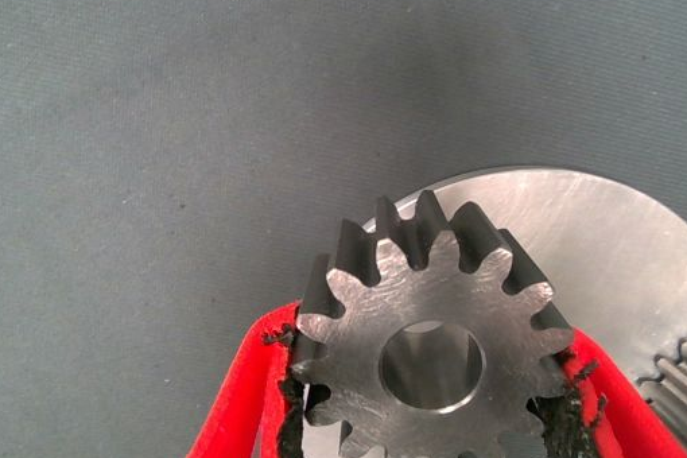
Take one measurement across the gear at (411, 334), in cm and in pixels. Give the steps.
Physical size ≈ 4.0 cm
Edge pixels: (300, 306), (561, 373)
Size in the image = √((561 − 300)² + (373 − 306)²) = 269 px
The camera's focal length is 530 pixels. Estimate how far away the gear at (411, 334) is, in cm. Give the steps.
Distance from the camera = focal length × physical size / size in the image = 530 × 4.0 / 269 = 7.9 cm
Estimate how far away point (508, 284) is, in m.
0.08
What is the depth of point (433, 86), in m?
0.14
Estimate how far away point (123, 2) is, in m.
0.12
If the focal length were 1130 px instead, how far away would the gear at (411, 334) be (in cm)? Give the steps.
Distance from the camera = focal length × physical size / size in the image = 1130 × 4.0 / 269 = 16.8 cm
